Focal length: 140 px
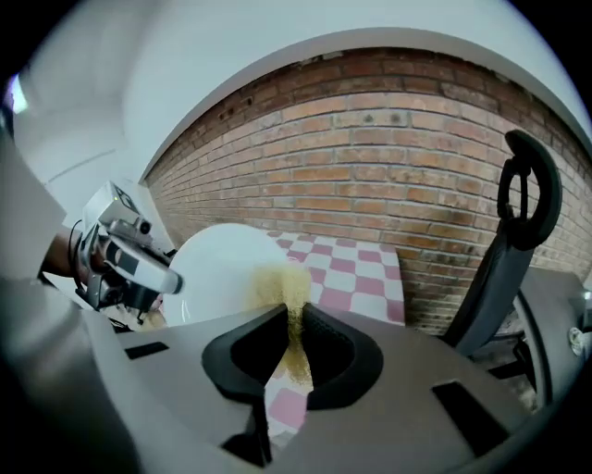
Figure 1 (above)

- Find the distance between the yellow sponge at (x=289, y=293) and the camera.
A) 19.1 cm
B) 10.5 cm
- B) 10.5 cm
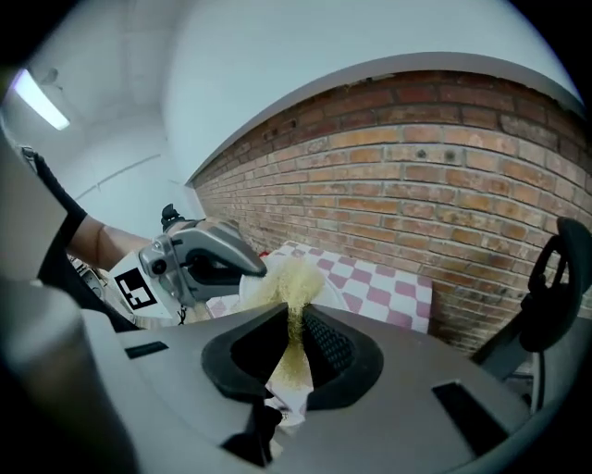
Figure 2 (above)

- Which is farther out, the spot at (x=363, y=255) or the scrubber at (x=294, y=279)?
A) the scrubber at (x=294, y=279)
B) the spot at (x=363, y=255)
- B) the spot at (x=363, y=255)
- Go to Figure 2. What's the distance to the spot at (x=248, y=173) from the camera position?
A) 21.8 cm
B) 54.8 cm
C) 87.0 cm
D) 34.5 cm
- C) 87.0 cm
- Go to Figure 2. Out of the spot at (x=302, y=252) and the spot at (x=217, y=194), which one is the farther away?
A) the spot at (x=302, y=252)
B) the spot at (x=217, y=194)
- B) the spot at (x=217, y=194)
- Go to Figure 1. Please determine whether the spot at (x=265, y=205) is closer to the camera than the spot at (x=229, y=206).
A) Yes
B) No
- A) Yes
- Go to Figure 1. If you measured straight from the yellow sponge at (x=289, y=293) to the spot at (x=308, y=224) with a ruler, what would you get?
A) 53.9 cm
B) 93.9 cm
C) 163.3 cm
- A) 53.9 cm
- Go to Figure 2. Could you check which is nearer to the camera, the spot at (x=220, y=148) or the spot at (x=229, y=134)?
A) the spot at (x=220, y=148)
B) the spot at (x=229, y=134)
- B) the spot at (x=229, y=134)
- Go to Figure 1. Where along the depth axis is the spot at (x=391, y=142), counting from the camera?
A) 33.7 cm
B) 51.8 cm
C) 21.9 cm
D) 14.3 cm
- A) 33.7 cm
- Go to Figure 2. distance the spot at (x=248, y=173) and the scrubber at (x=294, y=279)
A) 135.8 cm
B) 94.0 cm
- B) 94.0 cm
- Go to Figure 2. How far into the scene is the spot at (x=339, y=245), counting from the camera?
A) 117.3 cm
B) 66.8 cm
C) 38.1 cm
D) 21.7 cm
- B) 66.8 cm
